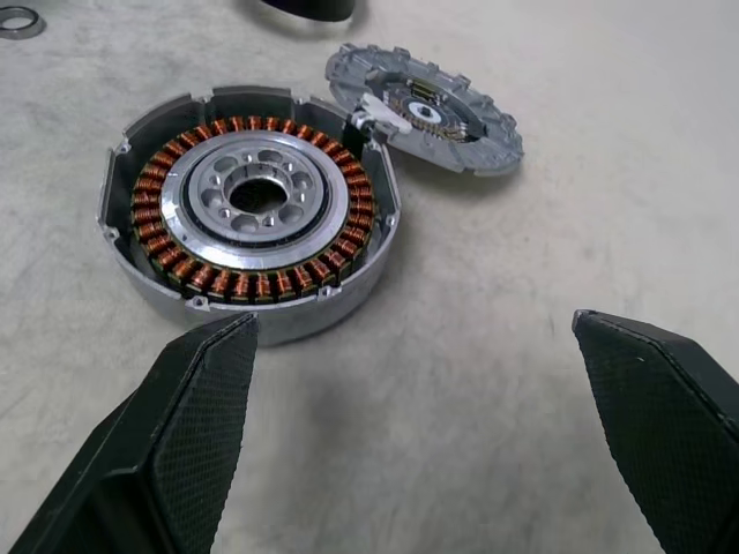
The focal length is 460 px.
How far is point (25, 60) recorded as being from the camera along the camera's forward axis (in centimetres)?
19.1

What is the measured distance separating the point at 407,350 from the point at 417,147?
0.240 ft

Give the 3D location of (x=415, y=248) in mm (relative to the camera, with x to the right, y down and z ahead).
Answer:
(19, -11, 172)

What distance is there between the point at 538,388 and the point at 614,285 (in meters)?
0.061

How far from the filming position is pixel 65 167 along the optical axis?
16.6cm

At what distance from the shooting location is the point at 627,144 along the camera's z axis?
0.759ft

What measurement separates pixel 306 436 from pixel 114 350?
6.3 centimetres

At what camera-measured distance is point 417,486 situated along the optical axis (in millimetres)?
129

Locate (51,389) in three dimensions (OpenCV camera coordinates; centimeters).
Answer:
(-8.9, 3.2, 12.8)

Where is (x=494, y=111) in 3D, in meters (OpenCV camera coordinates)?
(0.063, -0.080, 0.217)

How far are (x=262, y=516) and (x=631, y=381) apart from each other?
0.095 m

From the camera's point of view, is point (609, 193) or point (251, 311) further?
point (609, 193)

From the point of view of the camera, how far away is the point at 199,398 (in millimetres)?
70

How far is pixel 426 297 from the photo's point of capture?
16.2cm

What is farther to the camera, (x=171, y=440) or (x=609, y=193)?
(x=609, y=193)

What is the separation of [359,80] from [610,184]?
12.6 cm

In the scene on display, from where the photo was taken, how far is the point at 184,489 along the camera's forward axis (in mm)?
64

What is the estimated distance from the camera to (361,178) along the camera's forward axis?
0.158 m

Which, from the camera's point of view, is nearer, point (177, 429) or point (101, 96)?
point (177, 429)

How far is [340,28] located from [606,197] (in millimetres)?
163

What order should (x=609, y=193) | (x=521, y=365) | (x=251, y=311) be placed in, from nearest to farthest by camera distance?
1. (x=251, y=311)
2. (x=521, y=365)
3. (x=609, y=193)

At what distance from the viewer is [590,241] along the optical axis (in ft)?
0.625

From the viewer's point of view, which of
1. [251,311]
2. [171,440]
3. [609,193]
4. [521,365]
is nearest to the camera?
[171,440]
